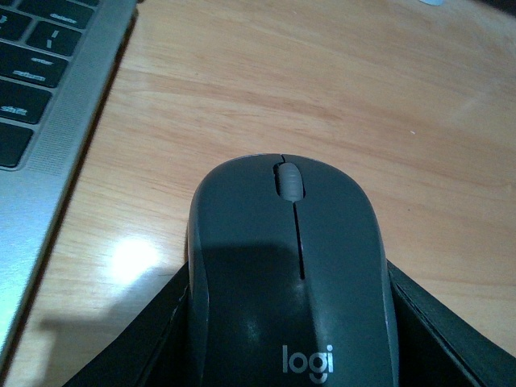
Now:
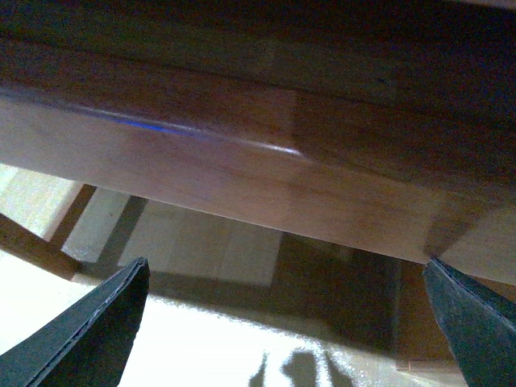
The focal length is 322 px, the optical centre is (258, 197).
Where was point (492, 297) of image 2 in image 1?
on the gripper
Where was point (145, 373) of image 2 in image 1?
out of view
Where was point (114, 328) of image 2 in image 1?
on the gripper
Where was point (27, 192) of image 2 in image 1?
out of view
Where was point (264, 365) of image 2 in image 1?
out of view
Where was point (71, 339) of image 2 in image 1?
on the gripper
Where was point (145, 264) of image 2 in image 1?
on the gripper
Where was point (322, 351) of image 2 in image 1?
out of view
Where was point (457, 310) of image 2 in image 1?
on the gripper
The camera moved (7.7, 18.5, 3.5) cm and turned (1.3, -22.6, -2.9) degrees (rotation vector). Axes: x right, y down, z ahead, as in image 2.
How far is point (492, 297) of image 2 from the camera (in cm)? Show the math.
Match in image 1: it moves with the camera, so can't triangulate
Depth by eye ≈ 7.9 cm
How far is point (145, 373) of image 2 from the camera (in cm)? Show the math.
Match in image 1: out of view, so can't triangulate
Depth by eye ≈ 62.2 cm
